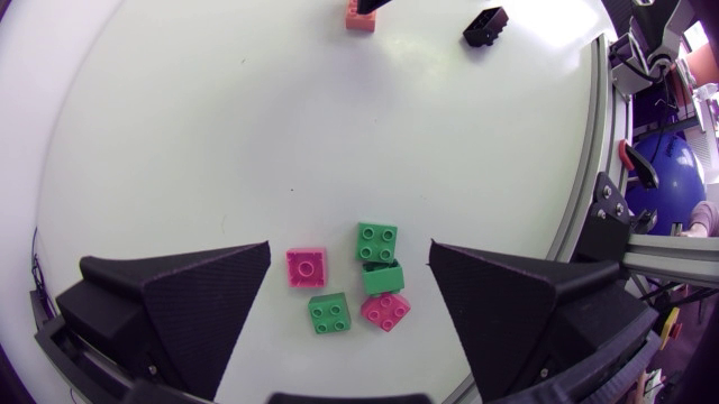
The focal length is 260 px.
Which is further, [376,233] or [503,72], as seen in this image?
[503,72]

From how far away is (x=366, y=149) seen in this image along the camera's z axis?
22.9 cm

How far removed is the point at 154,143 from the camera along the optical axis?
0.790 ft

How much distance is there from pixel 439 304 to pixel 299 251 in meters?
0.141

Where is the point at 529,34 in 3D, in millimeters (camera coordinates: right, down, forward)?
(244, -199, 233)

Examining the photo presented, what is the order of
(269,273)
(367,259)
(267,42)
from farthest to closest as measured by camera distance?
(267,42) → (269,273) → (367,259)

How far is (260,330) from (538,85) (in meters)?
0.415

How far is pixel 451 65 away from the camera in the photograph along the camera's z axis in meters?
0.232

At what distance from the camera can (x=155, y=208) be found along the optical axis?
234 mm

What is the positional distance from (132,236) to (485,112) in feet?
1.437

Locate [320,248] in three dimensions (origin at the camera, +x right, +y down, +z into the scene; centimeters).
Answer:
(-2.3, 5.6, 21.2)

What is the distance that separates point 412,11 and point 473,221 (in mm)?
239

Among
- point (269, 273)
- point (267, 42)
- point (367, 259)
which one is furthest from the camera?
point (267, 42)

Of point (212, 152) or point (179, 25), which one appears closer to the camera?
point (212, 152)

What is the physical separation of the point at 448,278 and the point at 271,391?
26.7cm

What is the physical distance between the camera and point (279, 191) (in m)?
0.229

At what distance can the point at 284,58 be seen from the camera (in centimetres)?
24.1

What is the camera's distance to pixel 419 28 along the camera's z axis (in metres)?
0.238

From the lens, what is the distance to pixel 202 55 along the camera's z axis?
24.8 cm

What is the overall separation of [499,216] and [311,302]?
194mm

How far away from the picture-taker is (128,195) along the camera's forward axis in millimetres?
238

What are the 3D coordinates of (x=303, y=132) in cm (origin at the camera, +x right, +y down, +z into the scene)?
(-4.0, -4.6, 23.2)
